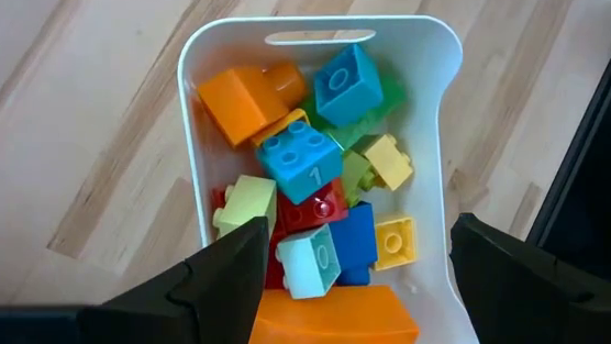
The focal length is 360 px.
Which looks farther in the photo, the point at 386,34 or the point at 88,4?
the point at 88,4

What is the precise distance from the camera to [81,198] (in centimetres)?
21.3

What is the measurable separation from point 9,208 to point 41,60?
83 mm

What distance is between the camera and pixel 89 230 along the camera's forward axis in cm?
21.5

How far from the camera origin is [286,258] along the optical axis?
0.605ft

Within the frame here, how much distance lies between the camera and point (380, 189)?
0.839 feet

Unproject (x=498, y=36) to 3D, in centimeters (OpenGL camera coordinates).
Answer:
(15.5, 10.8, -27.3)

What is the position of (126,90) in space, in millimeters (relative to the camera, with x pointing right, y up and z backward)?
(-105, 48, -213)

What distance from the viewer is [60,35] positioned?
7.99 inches

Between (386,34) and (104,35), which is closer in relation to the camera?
(386,34)

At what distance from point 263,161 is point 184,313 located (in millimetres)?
125

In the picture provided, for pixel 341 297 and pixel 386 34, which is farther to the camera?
pixel 341 297

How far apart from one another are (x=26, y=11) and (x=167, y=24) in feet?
0.23

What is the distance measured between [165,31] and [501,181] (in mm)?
273

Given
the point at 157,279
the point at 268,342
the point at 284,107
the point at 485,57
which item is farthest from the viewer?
the point at 485,57

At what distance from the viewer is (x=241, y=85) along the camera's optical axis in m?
0.16

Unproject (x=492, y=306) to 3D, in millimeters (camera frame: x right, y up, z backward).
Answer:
(43, -31, -79)

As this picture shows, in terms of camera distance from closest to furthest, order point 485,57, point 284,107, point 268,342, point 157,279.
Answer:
point 157,279, point 268,342, point 284,107, point 485,57

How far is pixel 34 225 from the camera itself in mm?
208

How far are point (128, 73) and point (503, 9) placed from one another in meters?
0.28

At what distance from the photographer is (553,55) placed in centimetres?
28.9

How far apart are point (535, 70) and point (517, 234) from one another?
140mm

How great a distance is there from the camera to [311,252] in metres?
0.18
